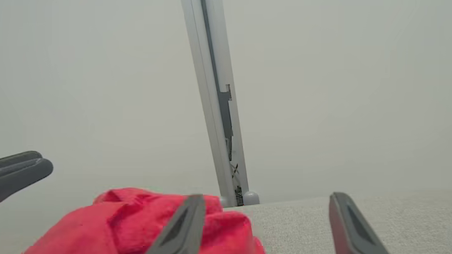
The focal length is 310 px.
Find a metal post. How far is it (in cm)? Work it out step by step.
Location: (205, 63)
Edge pixels: (194, 67), (231, 61)
Apparent size = √((231 − 194)² + (67 − 61)²) = 37 px
True size ≈ 7.8 cm
Depth = focal length × true size / apparent size = 310 × 7.8 / 37 = 65.4 cm
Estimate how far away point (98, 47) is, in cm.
61.7
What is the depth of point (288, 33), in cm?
63.5
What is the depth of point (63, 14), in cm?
59.1
